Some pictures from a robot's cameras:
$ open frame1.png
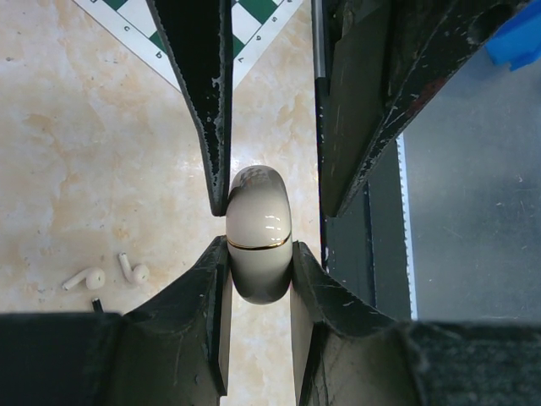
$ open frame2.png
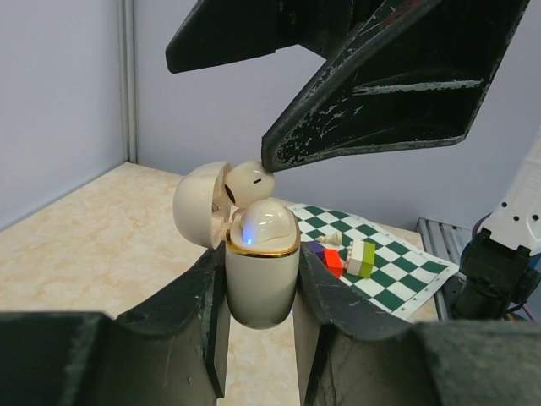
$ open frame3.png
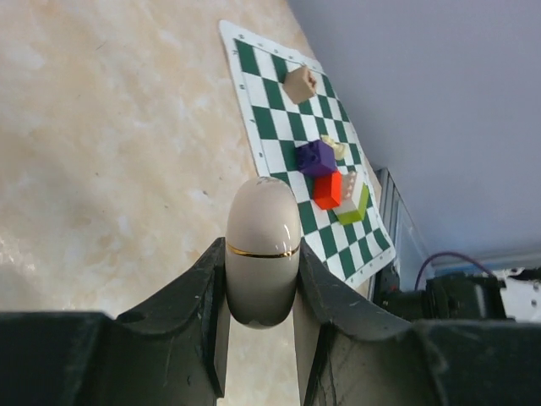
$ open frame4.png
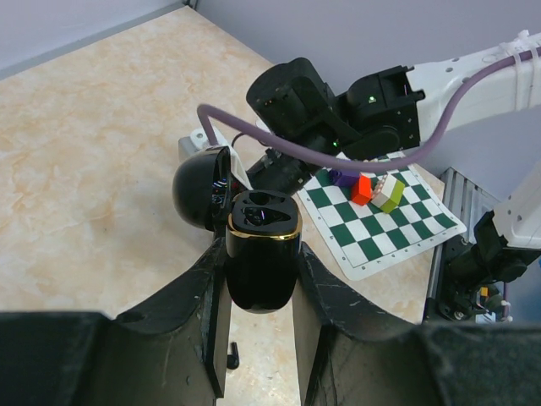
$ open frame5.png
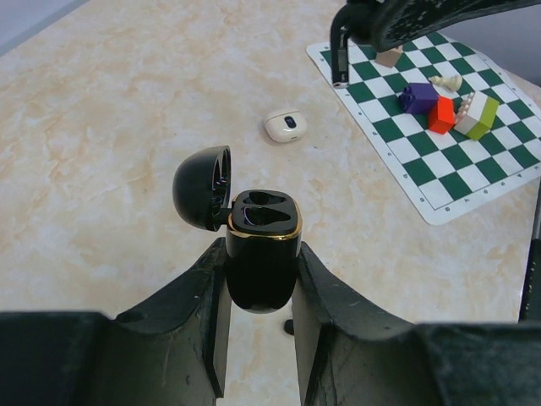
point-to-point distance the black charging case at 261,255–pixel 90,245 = 0.319 metres
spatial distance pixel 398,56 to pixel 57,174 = 0.509 metres
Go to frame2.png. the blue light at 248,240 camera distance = 0.103 metres
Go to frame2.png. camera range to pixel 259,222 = 0.107 metres
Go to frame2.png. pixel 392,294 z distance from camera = 0.586 metres
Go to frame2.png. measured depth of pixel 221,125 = 0.859 metres
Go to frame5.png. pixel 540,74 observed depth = 0.699 metres
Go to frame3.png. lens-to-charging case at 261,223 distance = 0.102 metres
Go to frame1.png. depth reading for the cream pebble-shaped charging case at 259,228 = 0.116 metres
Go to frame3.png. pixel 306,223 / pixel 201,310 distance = 0.345 metres
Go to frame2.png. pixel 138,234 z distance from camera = 0.634 metres
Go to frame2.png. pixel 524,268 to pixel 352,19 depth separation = 0.290 metres
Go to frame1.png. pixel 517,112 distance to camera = 0.614 metres
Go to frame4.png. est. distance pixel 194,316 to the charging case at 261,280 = 0.033 metres
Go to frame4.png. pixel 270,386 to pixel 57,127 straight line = 0.436 metres
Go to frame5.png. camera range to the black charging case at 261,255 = 0.101 metres
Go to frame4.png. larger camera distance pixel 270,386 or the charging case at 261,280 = Pixel 270,386
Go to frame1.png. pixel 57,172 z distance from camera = 0.298 metres
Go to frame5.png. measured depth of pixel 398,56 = 0.572 metres
